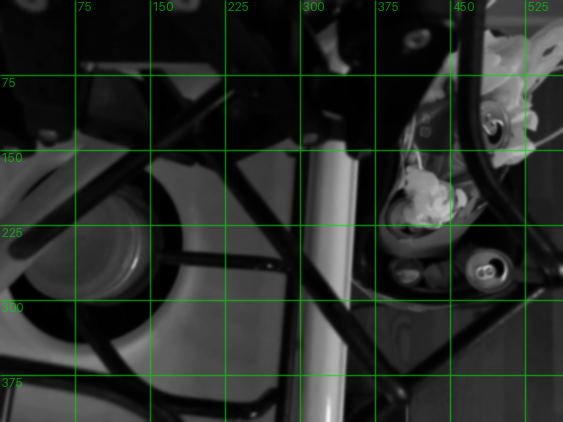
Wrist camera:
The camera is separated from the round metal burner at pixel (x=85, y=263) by 8.5 in.
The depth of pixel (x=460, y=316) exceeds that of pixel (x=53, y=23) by 36.8 in.
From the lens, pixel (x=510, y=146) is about 16.5 in away.
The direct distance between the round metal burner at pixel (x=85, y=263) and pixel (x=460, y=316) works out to 38.3 in.
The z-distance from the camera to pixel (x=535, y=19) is 37.5 in.
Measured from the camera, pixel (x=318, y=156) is 8.2 in away.
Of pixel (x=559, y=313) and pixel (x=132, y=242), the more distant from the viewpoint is pixel (x=559, y=313).
